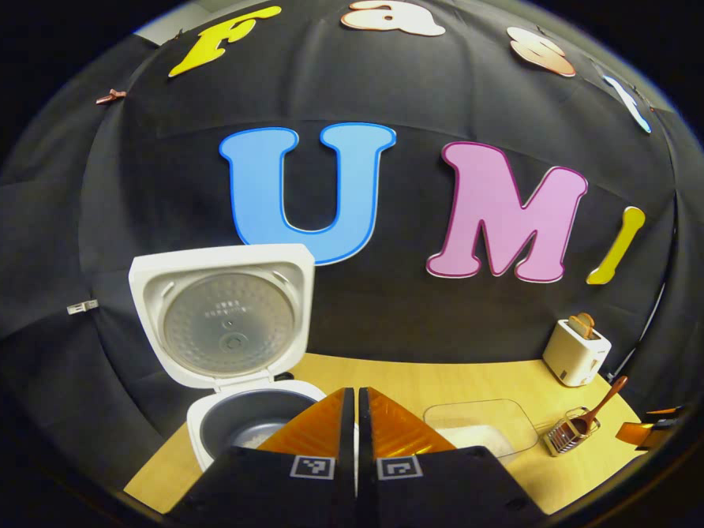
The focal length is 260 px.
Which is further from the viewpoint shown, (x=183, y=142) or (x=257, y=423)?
(x=183, y=142)

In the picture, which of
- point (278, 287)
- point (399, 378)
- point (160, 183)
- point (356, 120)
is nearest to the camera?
point (278, 287)

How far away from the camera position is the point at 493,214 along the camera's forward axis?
416 mm

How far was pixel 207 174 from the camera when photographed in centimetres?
43.0

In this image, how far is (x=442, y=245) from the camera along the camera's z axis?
45.9 centimetres

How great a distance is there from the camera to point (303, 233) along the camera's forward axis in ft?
1.532

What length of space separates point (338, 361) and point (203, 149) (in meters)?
0.692

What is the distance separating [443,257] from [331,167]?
0.282m

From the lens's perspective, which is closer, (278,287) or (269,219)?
(278,287)

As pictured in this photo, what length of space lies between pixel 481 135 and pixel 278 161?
36.9cm

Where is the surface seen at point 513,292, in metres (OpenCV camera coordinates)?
(0.369, 0.068, 0.491)

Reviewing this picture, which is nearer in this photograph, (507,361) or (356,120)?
(356,120)

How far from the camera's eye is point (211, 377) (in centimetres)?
29.2

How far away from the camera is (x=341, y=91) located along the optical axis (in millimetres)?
354

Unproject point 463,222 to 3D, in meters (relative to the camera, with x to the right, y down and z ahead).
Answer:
(0.206, -0.090, 0.431)

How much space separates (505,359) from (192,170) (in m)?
0.980

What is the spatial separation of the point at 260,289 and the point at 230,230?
0.255m

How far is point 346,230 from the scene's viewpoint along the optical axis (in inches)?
18.13

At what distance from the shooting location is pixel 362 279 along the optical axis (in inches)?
20.06

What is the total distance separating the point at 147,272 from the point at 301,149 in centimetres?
33.7

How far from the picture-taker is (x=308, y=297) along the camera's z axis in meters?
0.341

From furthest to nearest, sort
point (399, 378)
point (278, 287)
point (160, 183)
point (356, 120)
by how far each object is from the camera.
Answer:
point (399, 378) → point (160, 183) → point (356, 120) → point (278, 287)

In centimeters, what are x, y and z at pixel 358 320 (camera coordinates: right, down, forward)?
(1.5, 14.5, 56.4)
